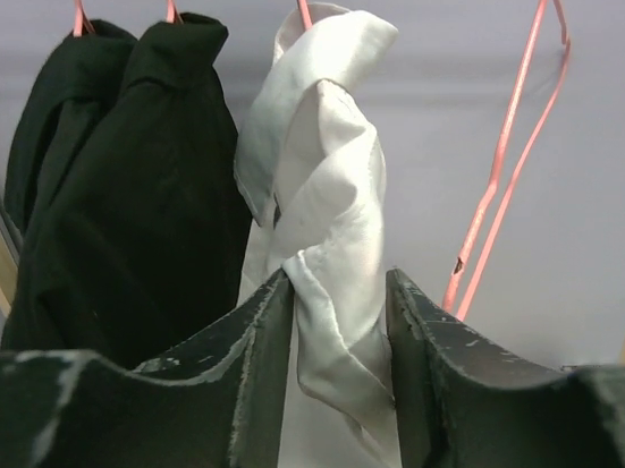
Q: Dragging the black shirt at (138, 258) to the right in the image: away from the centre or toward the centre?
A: toward the centre
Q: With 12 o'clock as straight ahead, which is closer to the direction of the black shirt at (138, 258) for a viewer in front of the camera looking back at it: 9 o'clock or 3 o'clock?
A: 3 o'clock
